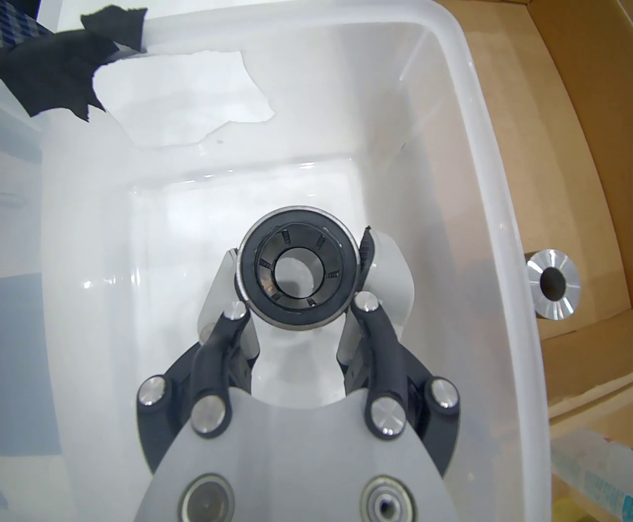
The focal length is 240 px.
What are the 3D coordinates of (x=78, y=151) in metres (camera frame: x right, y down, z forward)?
(-0.125, -0.055, 0.122)

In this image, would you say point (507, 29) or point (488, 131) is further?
point (507, 29)

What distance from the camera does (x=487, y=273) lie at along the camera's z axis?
77mm

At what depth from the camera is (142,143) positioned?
0.131 metres

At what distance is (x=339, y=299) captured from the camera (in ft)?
0.323

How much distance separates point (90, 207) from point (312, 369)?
18.0 cm

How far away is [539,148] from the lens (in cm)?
17.7

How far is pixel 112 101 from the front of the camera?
10.0 cm

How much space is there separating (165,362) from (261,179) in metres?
0.142

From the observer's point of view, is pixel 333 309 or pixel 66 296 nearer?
pixel 333 309

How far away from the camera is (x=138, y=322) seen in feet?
0.514

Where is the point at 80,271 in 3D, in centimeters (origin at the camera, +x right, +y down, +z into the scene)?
(-13.8, 1.3, 13.8)

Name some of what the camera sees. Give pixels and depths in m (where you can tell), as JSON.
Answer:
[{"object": "torn white paper label", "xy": [188, 99], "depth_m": 0.107}, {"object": "clear plastic rectangular bin", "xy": [474, 148]}]

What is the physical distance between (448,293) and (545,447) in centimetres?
5.8

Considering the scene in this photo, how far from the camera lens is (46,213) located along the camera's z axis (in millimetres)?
116

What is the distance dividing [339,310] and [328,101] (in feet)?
0.345

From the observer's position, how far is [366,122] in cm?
14.0

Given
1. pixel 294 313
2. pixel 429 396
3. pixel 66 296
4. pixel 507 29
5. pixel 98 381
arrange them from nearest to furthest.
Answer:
1. pixel 429 396
2. pixel 294 313
3. pixel 66 296
4. pixel 98 381
5. pixel 507 29
